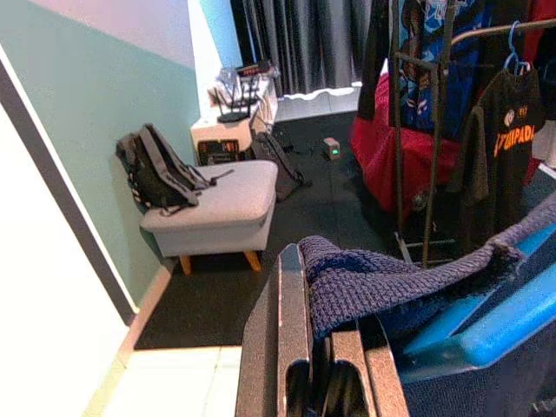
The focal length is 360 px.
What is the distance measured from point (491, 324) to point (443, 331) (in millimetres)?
11

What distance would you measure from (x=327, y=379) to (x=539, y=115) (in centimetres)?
99.4

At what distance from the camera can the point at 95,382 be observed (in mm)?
1009

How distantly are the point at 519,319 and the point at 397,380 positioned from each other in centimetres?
2.8

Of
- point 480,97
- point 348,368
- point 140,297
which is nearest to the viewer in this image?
point 348,368

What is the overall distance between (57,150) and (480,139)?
110.3cm

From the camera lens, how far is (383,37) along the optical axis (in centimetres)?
120.1

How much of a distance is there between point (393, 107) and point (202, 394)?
1058 mm

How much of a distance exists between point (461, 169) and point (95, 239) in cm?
105.8

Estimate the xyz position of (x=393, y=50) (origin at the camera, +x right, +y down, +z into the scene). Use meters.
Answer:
(0.344, -0.483, 1.070)

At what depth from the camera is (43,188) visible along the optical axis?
92.4 cm

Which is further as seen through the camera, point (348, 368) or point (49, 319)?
point (49, 319)

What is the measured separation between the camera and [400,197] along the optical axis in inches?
47.73

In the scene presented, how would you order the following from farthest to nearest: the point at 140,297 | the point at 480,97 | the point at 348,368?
the point at 140,297 > the point at 480,97 > the point at 348,368

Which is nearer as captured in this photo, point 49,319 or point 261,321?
point 261,321

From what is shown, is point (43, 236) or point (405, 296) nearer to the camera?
point (405, 296)

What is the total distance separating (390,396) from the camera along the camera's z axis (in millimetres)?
61

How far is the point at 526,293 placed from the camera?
0.072m

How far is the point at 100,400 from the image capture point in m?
1.010

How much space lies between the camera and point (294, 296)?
7.3 centimetres

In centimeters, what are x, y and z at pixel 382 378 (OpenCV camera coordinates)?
(1.8, 3.0, 6.2)

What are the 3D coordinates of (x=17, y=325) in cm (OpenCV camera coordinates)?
(-60.6, 26.8, 81.6)

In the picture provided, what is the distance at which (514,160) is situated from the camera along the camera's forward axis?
86.4 cm
